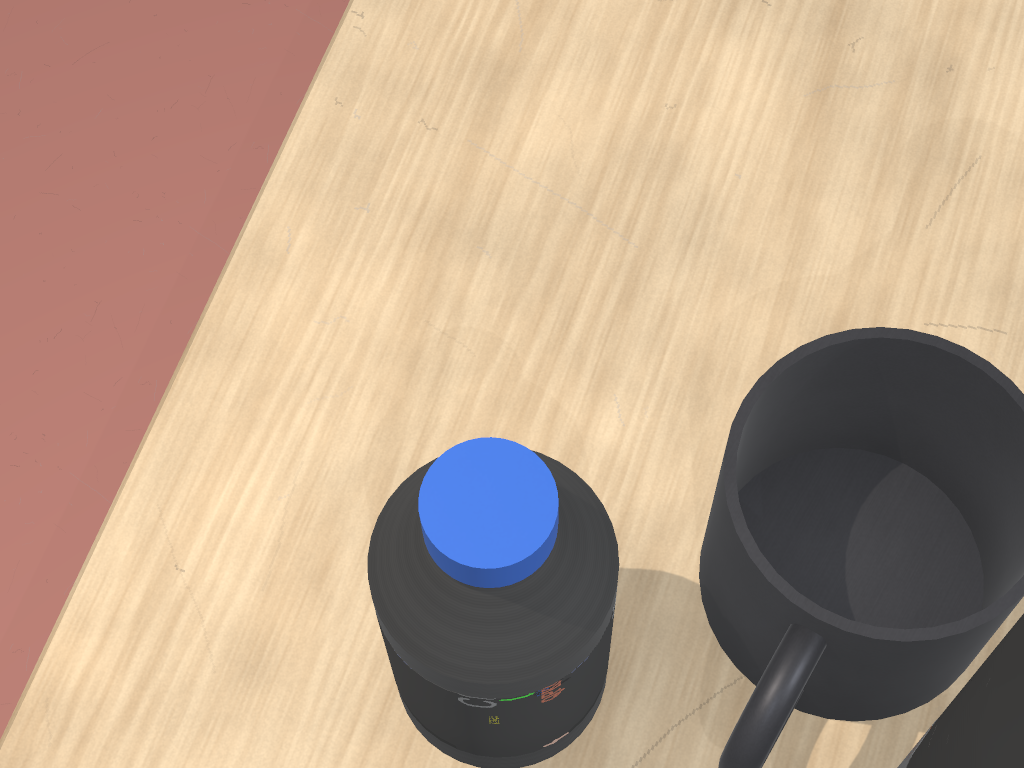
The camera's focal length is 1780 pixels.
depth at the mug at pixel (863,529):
506 millimeters
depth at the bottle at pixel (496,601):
391 millimeters
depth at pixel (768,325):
538 millimeters
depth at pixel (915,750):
328 millimeters
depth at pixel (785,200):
556 millimeters
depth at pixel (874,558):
503 millimeters
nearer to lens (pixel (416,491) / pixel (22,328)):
pixel (416,491)
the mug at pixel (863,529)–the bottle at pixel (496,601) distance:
155 millimeters
